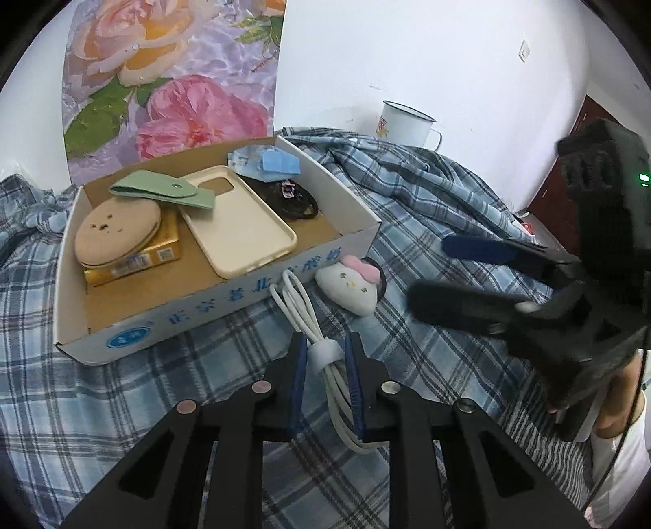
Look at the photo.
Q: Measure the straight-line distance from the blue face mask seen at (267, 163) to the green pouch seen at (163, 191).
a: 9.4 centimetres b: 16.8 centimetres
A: a
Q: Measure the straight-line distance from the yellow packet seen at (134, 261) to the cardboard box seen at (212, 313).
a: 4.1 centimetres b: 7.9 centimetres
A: b
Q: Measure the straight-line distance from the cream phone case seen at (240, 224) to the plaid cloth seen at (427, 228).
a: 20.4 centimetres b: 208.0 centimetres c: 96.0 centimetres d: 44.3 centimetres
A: a
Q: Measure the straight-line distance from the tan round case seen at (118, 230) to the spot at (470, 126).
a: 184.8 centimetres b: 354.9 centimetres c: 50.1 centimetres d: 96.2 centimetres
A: d
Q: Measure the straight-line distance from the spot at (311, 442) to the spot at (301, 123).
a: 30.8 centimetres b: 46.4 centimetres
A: b
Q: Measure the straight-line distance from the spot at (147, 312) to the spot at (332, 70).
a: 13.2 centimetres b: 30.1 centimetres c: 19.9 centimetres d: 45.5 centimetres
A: d
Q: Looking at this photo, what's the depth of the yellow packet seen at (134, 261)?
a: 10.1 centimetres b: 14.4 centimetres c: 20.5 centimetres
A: b
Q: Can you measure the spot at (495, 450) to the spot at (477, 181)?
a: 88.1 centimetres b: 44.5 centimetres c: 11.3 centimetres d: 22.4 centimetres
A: b
